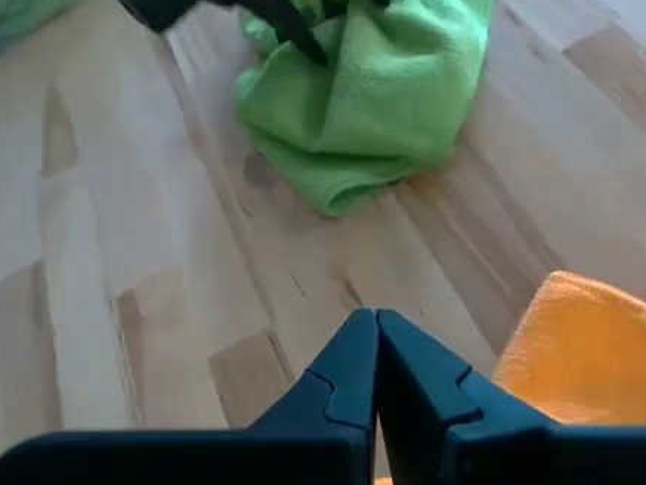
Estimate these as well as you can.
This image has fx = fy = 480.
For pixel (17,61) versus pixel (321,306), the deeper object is pixel (17,61).
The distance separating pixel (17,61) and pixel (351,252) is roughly 38.2 centimeters.
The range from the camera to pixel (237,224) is 29.5 centimeters.
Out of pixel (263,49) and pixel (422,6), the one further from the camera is pixel (263,49).
